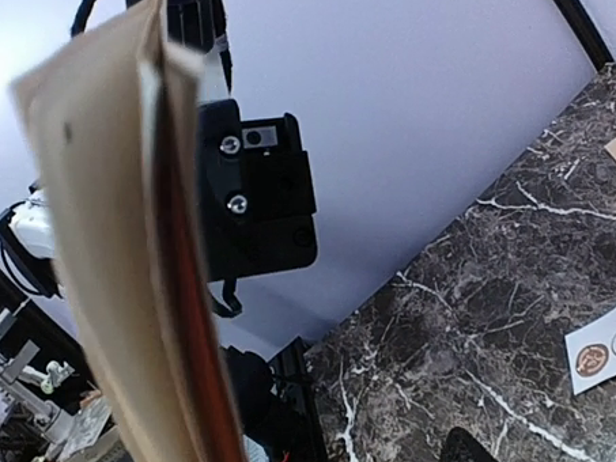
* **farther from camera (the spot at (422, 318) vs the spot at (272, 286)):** the spot at (272, 286)
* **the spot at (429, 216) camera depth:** 717 millimetres
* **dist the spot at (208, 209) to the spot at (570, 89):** 759 millimetres
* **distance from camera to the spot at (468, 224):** 634 millimetres
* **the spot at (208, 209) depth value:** 172 millimetres
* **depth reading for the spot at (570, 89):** 698 millimetres
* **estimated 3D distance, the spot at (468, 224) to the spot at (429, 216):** 92 millimetres
